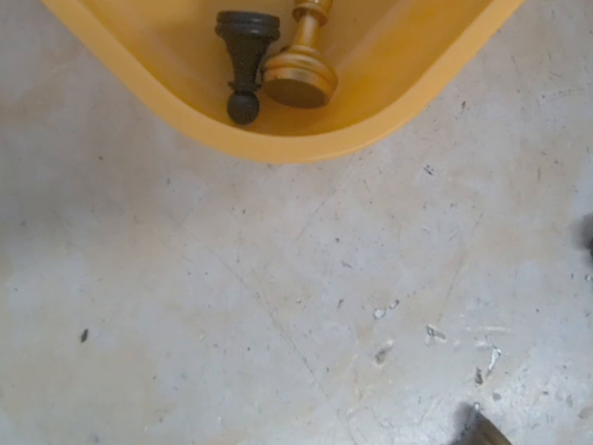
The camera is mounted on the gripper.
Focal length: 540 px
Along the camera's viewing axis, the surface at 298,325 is 0.195 m out.
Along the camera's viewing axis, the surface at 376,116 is 0.126 m out.
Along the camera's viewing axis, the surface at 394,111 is 0.127 m out.
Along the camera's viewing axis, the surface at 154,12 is 0.172 m out.
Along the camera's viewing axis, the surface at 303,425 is 0.198 m out.
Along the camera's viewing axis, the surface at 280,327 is 0.193 m out.
